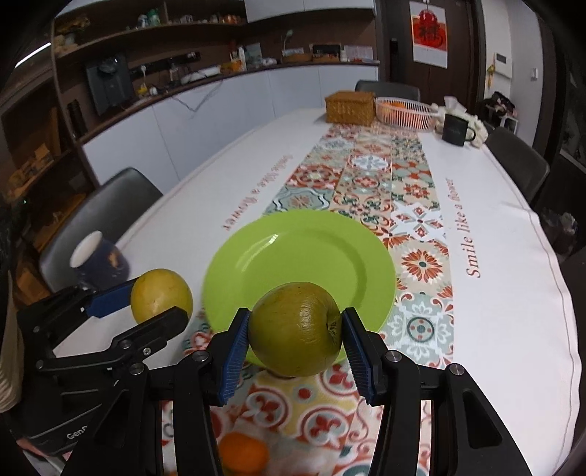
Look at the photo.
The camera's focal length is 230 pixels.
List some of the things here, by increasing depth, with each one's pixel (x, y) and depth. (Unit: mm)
green plate: [334, 252]; 280 mm
patterned table runner: [378, 176]; 410 mm
black mug: [455, 128]; 501 mm
white plastic basket: [403, 113]; 593 mm
woven brown basket: [342, 107]; 628 mm
black chair: [380, 89]; 902 mm

